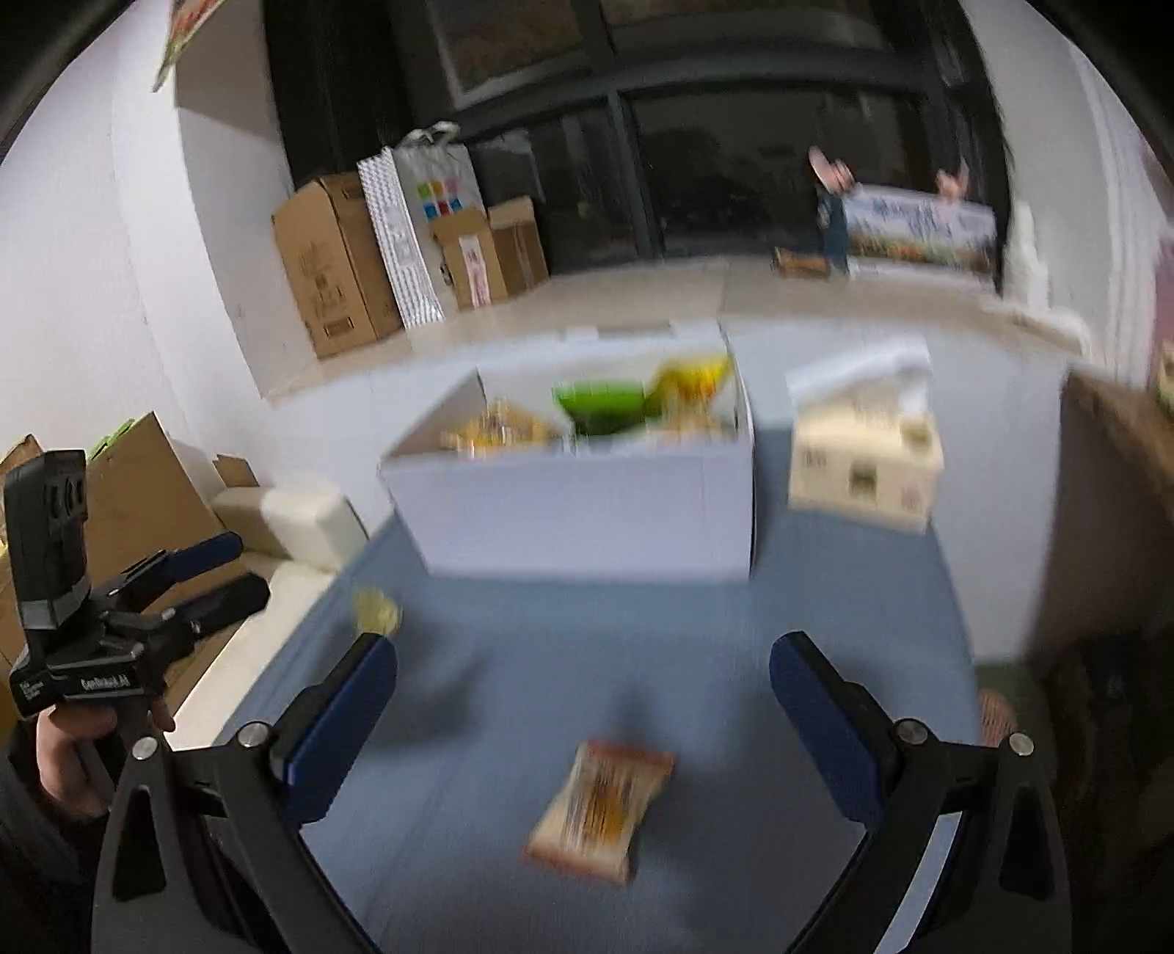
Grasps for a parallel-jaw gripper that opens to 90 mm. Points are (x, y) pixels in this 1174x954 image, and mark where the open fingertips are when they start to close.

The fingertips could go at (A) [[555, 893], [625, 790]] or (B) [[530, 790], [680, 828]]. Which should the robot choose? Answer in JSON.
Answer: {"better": "B", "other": "finger_hits_object"}

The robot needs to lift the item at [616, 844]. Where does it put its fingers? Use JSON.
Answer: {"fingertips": [[547, 790], [662, 827]]}

